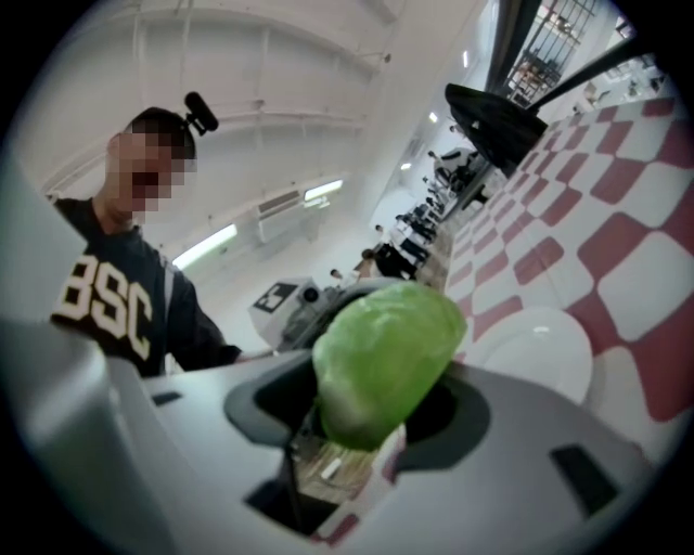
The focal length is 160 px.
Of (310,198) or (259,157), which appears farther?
(310,198)

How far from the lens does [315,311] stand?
17.7 centimetres

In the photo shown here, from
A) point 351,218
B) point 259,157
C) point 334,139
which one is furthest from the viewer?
point 351,218

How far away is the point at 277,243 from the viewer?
12.661ft

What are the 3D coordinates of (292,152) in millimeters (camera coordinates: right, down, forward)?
(-1150, -2380, 2632)

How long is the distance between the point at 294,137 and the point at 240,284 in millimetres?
3232

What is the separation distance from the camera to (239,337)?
8.986 ft

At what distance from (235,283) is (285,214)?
195.9 cm

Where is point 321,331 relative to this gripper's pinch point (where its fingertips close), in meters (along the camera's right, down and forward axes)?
(-0.024, 0.004, 0.053)

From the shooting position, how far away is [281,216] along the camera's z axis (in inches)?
106.52

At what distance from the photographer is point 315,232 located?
4.310 m

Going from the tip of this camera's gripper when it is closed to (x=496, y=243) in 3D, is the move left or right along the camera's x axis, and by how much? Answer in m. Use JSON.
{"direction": "right", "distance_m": 0.339}

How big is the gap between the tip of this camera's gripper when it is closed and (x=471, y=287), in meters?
0.324

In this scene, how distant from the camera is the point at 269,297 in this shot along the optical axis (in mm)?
195

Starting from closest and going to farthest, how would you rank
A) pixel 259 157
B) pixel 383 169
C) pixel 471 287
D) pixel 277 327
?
pixel 277 327 → pixel 471 287 → pixel 259 157 → pixel 383 169

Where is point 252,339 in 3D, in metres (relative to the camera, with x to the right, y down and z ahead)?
(-1.970, 1.288, 2.824)

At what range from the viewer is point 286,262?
12.930 feet

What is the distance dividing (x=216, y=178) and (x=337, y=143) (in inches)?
114.91

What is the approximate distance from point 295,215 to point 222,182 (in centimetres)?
143.7

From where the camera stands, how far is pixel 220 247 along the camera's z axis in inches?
84.88

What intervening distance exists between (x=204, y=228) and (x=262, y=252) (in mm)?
1537

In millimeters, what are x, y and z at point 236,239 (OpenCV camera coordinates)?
(-2219, -696, 2751)

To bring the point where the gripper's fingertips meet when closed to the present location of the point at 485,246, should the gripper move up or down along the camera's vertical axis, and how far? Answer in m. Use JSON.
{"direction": "up", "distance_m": 0.124}

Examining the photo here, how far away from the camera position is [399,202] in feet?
18.352

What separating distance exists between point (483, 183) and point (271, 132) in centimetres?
302.8

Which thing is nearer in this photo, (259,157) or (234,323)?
(259,157)

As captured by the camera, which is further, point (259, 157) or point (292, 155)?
point (292, 155)
